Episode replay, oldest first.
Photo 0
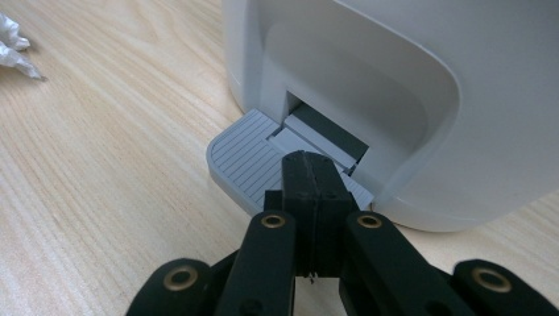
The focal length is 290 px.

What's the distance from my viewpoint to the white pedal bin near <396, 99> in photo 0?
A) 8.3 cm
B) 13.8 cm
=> A
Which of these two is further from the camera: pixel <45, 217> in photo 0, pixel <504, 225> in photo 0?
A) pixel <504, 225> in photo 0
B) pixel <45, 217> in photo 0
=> A
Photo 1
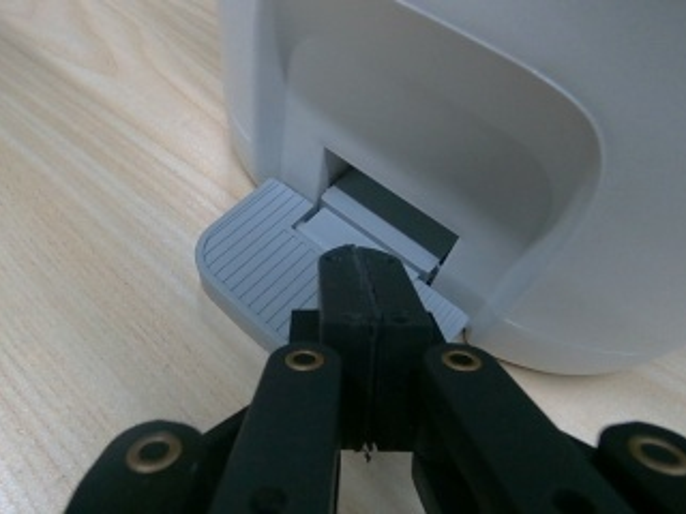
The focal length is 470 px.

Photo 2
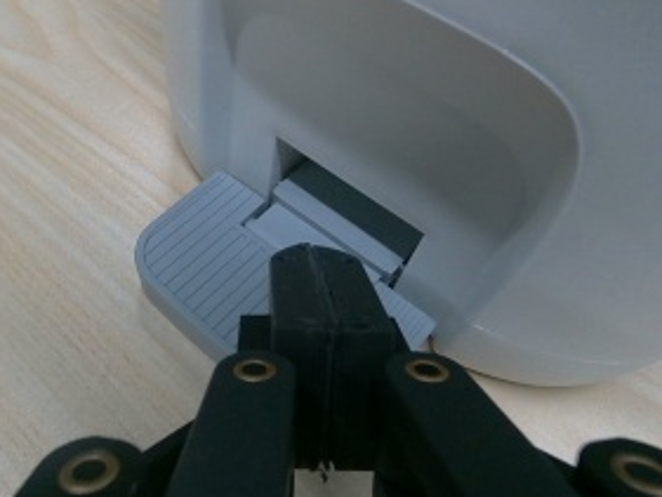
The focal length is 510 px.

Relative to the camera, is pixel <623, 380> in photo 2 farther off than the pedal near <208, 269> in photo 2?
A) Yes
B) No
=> A
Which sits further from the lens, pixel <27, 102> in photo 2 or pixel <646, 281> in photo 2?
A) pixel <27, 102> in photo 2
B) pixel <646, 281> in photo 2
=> A
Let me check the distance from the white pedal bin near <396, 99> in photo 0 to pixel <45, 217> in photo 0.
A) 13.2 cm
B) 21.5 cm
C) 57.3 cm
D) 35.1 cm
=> A
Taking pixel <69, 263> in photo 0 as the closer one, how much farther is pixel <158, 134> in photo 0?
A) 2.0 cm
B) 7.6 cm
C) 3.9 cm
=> C
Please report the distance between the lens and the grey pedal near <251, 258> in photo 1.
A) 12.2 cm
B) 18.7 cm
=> A
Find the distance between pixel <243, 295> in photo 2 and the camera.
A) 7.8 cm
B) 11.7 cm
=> B
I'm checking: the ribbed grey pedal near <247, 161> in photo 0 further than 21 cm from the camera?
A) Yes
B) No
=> B
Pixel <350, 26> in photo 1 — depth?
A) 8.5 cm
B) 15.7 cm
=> A
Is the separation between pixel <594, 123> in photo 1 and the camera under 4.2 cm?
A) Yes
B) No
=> B
